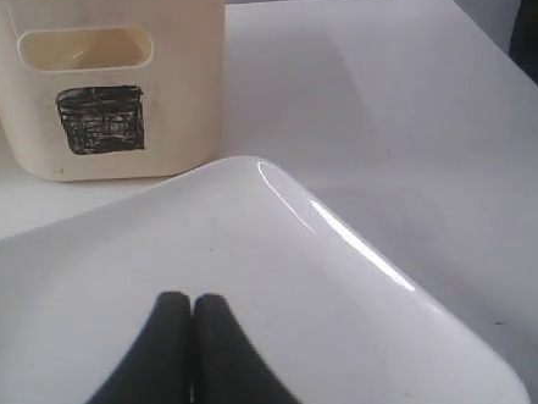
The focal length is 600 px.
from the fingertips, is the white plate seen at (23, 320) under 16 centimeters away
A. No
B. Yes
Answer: A
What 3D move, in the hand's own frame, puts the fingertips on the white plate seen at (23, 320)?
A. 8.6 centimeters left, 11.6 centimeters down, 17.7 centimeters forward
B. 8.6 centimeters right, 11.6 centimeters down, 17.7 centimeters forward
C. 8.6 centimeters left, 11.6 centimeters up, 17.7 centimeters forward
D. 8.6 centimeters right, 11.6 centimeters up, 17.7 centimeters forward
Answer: A
